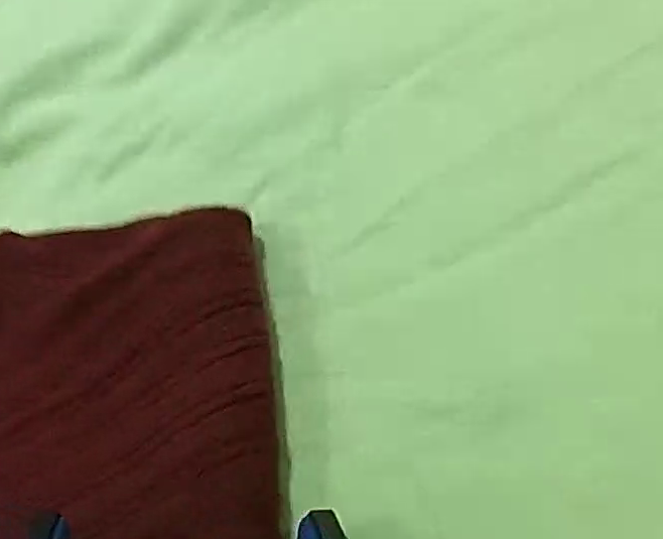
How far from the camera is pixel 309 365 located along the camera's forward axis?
14.8cm

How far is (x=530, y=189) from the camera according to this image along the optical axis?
15.7cm

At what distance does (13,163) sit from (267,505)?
0.627 ft

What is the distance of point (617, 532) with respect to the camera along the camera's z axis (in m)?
0.104

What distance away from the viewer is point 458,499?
117 mm

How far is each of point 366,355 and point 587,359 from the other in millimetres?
52

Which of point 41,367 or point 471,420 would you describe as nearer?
point 471,420

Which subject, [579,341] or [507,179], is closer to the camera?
[579,341]

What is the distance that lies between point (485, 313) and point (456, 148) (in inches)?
2.11

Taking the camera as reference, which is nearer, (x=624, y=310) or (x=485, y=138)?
(x=624, y=310)

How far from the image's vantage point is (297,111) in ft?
0.646

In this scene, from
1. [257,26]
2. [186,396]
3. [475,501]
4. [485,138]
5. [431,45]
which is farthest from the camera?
[257,26]

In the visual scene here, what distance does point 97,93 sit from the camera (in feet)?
0.782

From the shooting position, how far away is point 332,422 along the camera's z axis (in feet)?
0.451

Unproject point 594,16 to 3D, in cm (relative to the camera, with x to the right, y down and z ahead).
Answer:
(9.6, -8.9, 19.0)

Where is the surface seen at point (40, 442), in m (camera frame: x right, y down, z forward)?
(-0.076, 0.045, 0.146)

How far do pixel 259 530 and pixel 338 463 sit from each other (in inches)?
0.89

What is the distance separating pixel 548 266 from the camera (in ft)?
0.468

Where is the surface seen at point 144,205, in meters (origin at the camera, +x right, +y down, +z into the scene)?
(-0.061, -0.022, 0.199)

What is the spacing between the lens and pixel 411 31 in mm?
204

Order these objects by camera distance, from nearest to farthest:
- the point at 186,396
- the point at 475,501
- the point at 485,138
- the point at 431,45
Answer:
the point at 475,501
the point at 186,396
the point at 485,138
the point at 431,45

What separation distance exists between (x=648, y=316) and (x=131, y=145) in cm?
17.8

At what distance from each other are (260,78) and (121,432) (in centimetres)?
13.1
